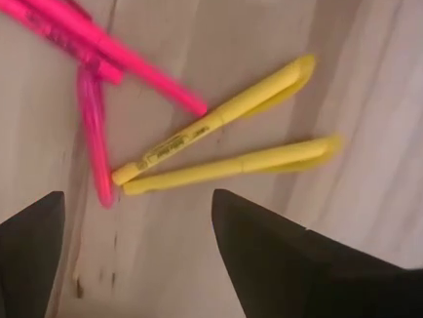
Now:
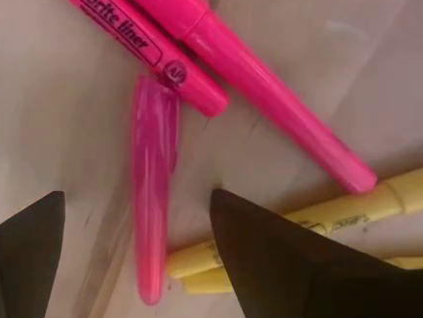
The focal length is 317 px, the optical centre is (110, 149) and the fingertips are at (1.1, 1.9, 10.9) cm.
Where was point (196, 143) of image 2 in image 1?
[114, 104]
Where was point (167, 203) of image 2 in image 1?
[105, 143]
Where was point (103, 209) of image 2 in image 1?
[71, 148]
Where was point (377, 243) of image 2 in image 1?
[232, 150]
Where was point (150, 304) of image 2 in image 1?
[109, 209]
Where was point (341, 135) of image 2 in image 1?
[188, 87]
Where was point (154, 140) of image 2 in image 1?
[91, 107]
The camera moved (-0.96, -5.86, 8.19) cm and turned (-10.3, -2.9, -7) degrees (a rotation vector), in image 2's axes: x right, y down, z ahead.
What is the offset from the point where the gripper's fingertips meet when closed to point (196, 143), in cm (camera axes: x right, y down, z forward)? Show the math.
Same point in image 1: (114, 104)
Lens distortion: small
With the camera's turn undone = (114, 104) rotated by (10.3, 2.9, 7) degrees = (140, 46)
Parallax in y = 46 - 143 = -97 px
Pixels from centre = 46 - 149 = -103 px
Depth = (focal length * move down - pixels from centre * move ahead) / parallax = (317 * (-5.86) - (-103) * 8.19) / (-97) = (-1857.62 - (-843.57)) / (-97) = -1014.05 / (-97) = 10.5 cm
Right of the camera = (x - centre x) * depth / focal length = (196 - 110) * 10.5 / 317 = 2.8 cm
Down from the camera = (y - centre y) * depth / focal length = (143 - 149) * 10.5 / 317 = -0.2 cm
From the fingertips = (right, down, depth) - fingertips = (2.8, -0.2, 10.5) - (1.1, 1.9, 10.9) = (1.7, -2.1, -0.4) cm
Would the fingertips close on that exact spot? no
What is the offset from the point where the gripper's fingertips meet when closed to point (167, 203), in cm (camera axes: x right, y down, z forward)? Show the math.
Same point in image 1: (105, 143)
Lens distortion: small
With the camera's turn undone = (105, 143) rotated by (10.3, 2.9, 7) degrees = (125, 86)
Parallax in y = 86 - 203 = -117 px
Pixels from centre = 86 - 149 = -63 px
Depth = (focal length * move down - pixels from centre * move ahead) / parallax = (317 * (-5.86) - (-63) * 8.19) / (-117) = (-1857.62 - (-515.97)) / (-117) = -1341.65 / (-117) = 11.5 cm
Right of the camera = (x - centre x) * depth / focal length = (167 - 110) * 11.5 / 317 = 2.1 cm
Down from the camera = (y - centre y) * depth / focal length = (203 - 149) * 11.5 / 317 = 2.0 cm
From the fingertips = (right, down, depth) - fingertips = (2.1, 2.0, 11.5) - (1.1, 1.9, 10.9) = (1.0, 0.1, 0.6) cm
Would the fingertips close on that exact spot? maybe
